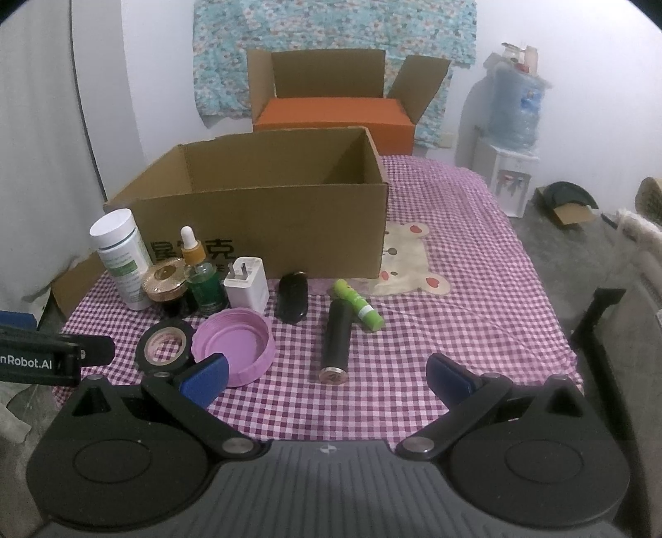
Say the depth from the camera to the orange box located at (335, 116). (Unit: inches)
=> 28.3 inches
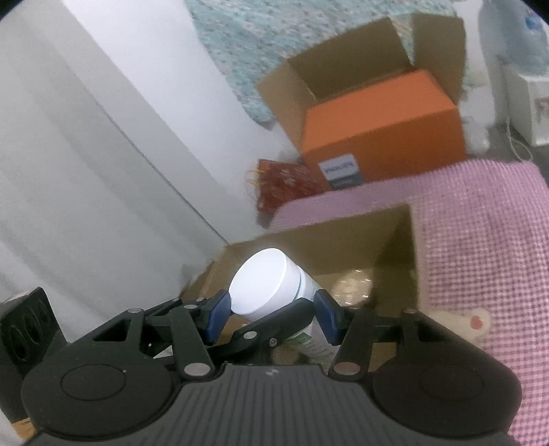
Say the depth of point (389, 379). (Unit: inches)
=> 2.0 inches
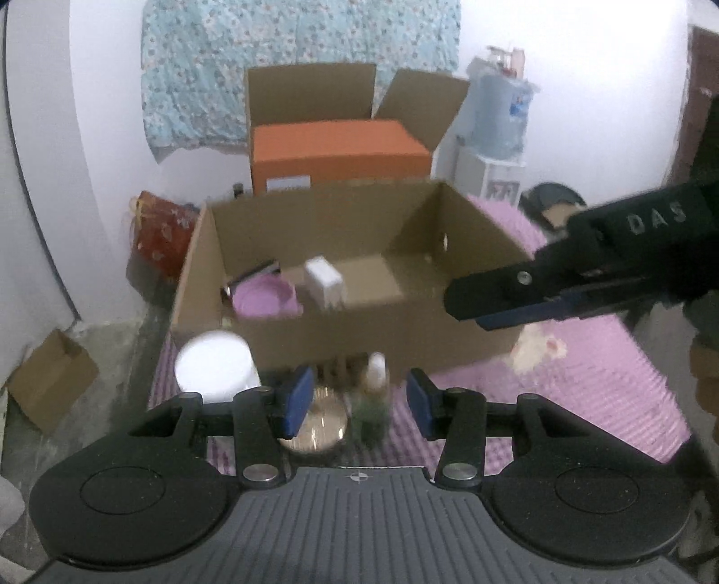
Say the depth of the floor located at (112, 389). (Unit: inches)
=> 29.7 inches
